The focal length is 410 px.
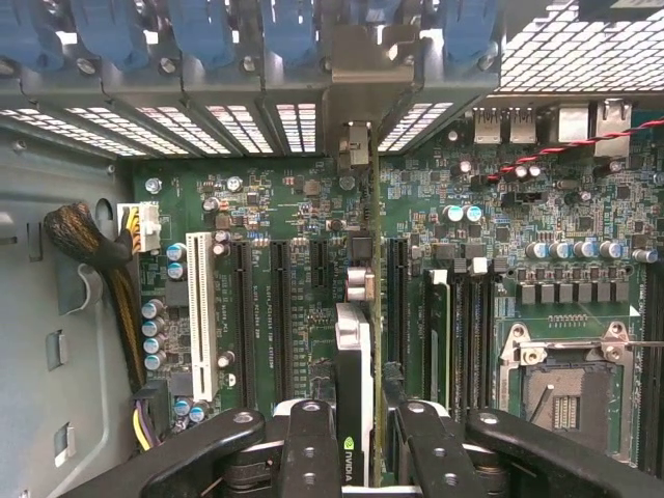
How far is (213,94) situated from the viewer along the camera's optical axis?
0.354ft

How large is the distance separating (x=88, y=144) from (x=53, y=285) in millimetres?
58

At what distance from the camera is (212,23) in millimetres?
89

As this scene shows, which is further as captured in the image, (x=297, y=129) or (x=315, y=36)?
(x=297, y=129)

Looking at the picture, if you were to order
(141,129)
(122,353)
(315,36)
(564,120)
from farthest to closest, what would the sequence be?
(122,353)
(564,120)
(141,129)
(315,36)

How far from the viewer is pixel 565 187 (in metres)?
0.217

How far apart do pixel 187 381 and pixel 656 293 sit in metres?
0.259

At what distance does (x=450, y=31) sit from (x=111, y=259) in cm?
13.8

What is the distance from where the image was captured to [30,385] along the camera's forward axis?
0.144 metres

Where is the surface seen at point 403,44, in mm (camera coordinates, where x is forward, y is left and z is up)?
(102, -18, 53)

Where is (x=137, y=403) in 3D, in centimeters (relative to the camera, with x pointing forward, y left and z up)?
(19.6, 9.4, -7.2)

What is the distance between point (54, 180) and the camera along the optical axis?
158mm

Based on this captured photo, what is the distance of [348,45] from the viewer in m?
0.101

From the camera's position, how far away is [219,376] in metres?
0.218

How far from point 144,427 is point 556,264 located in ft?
0.737

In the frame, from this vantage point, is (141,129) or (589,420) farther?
(589,420)

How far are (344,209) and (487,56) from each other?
0.120m

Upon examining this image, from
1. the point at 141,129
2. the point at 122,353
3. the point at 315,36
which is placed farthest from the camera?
the point at 122,353

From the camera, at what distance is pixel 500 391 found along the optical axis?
0.224 meters

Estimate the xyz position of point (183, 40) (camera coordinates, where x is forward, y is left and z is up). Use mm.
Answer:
(91, 33, 48)

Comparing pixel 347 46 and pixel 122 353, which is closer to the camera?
pixel 347 46

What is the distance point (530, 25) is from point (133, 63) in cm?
10.8

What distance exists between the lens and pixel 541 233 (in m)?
0.220
